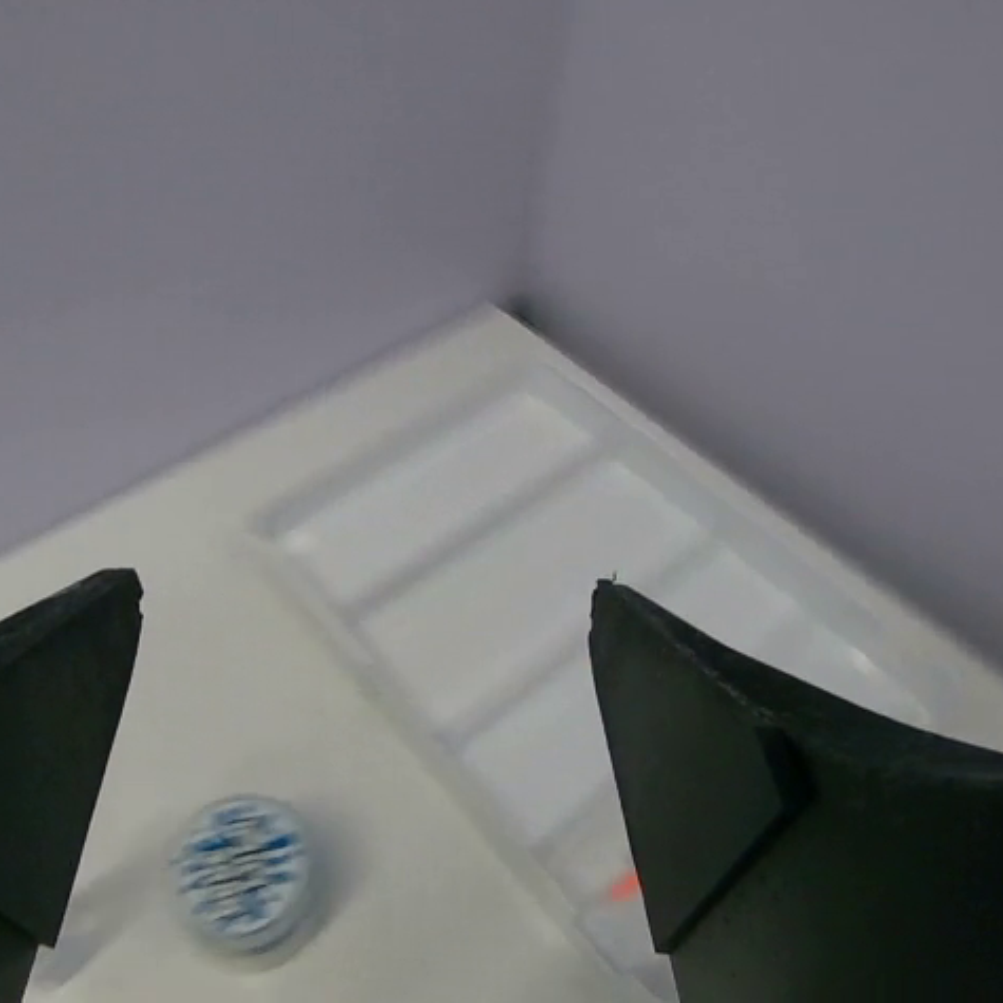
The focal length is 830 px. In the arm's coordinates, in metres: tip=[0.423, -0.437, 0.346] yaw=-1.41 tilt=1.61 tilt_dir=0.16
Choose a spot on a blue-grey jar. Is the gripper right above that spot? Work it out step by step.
Blue-grey jar: at (241, 873)
Where the gripper would land: (368, 994)
Error right in the picture ≈ -0.055 m
Error up in the picture ≈ 0.033 m
Picture right, in the arm's axes = (cos(yaw), sin(yaw)) = (cos(-1.41), sin(-1.41)) = (0.160, -0.987)
Picture up, in the arm's axes = (-sin(yaw), cos(yaw)) = (0.987, 0.160)
Move = error right · picture right + error up · picture up = -0.055 · (0.160, -0.987) + 0.033 · (0.987, 0.160) = (0.024, 0.060) m
Goal = tip + move = (0.423, -0.437) + (0.024, 0.060) = (0.447, -0.377) m
Length of the move = √(0.024² + 0.060²) = 0.065 m
Lined up (within 0.02 m)? 0.065 ≥ 0.02, so no
